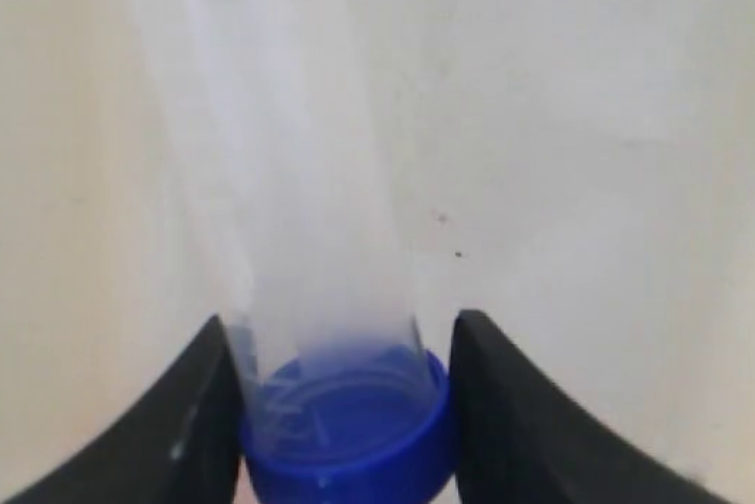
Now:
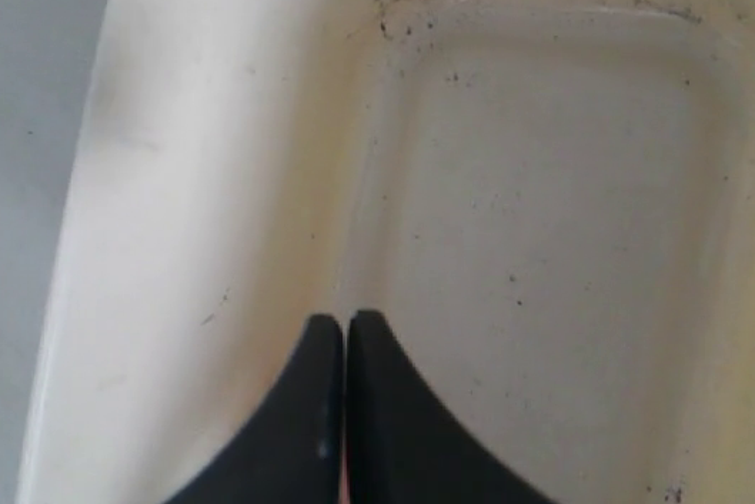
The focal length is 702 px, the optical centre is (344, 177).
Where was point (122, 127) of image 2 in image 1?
out of view
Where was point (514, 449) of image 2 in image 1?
hidden
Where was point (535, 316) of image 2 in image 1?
[488, 262]
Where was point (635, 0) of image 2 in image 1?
out of view
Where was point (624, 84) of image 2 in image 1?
out of view
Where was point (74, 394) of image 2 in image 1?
out of view
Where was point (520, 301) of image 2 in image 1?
[460, 243]
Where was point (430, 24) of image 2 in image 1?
out of view
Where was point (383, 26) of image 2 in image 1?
out of view
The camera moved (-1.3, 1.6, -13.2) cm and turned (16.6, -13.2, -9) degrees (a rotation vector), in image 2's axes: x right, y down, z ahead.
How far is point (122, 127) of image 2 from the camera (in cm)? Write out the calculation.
In image 1: out of view, so can't triangulate
Estimated depth ≈ 18.2 cm
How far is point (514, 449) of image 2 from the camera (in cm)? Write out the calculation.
In image 1: hidden, so can't triangulate
Estimated depth ≈ 26.5 cm
